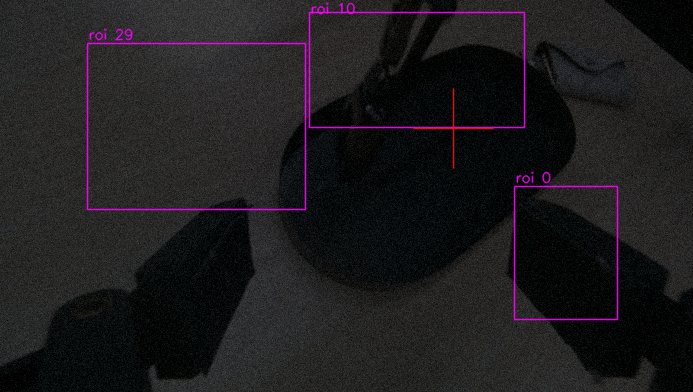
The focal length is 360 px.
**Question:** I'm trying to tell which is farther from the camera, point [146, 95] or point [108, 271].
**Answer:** Point [146, 95]

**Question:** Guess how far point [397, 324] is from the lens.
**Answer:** 252 millimetres

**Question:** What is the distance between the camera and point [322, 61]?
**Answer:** 339 millimetres

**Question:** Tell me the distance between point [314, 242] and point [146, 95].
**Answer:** 182 millimetres

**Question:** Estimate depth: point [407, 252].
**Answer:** 275 millimetres

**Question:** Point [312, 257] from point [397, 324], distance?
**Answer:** 78 millimetres

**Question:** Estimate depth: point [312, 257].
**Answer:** 240 millimetres

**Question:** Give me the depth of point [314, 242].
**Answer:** 263 millimetres

